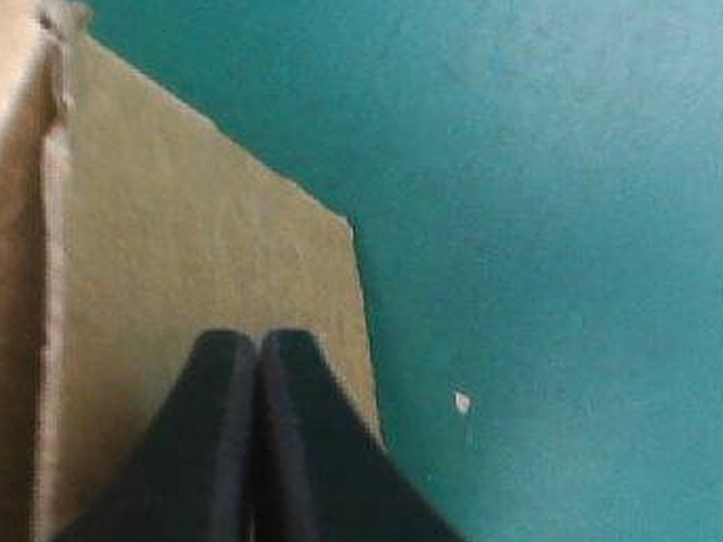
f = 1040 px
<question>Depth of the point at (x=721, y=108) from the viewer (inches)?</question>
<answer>10.3 in</answer>
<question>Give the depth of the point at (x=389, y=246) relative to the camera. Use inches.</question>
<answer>11.3 in</answer>
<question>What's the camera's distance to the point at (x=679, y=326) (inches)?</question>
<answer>10.6 in</answer>
